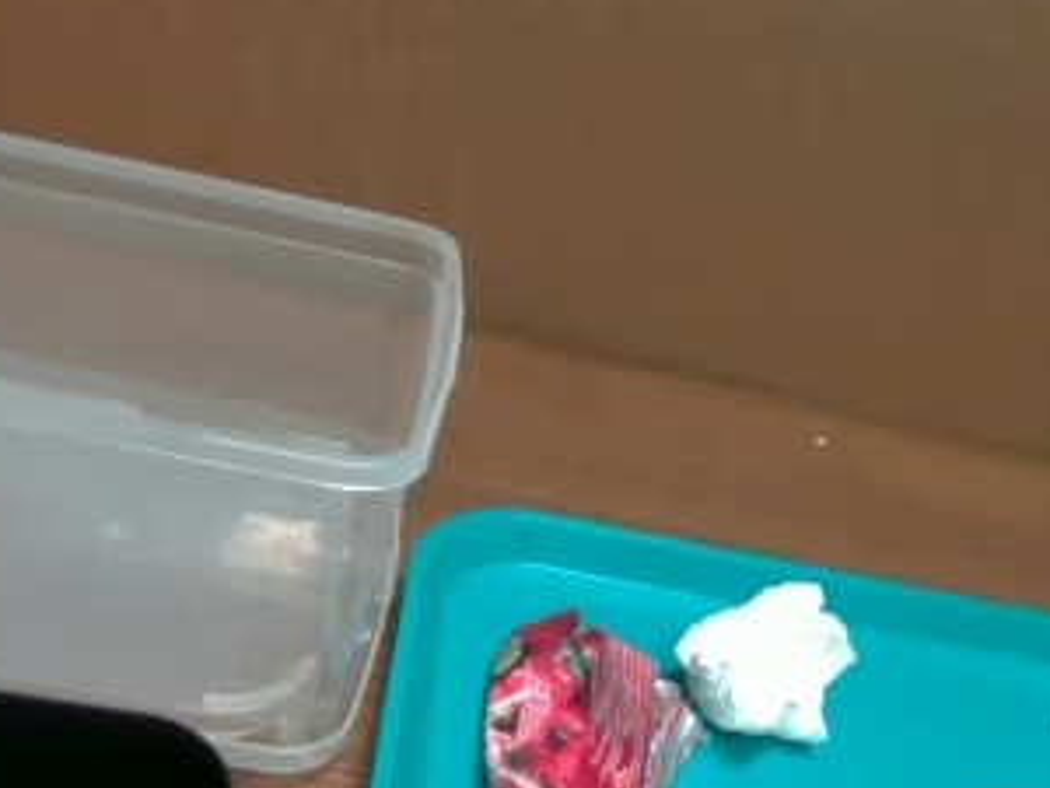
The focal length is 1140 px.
Width across the white tissue at (x=761, y=649), please.
Somewhere near 2 inches.

How far apart are the red wrapper at (x=589, y=726) and the white tissue at (x=761, y=649) in real space, point to point?
Around 3 inches, point to point.

What's the camera depth reading for the red wrapper at (x=589, y=726)?
13 inches or so.

